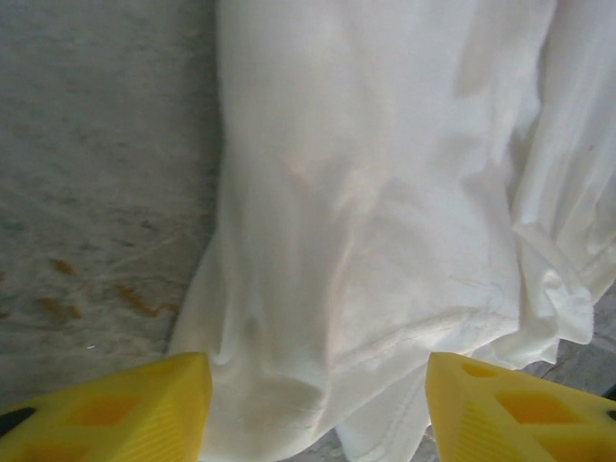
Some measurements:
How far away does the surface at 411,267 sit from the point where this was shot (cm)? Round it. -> 13 cm.
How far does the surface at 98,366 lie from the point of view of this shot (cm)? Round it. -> 9 cm.
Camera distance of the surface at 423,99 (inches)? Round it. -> 4 in.
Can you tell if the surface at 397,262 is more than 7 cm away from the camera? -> Yes.
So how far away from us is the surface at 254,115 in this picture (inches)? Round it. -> 3 in.
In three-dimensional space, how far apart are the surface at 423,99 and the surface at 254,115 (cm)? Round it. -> 6 cm.
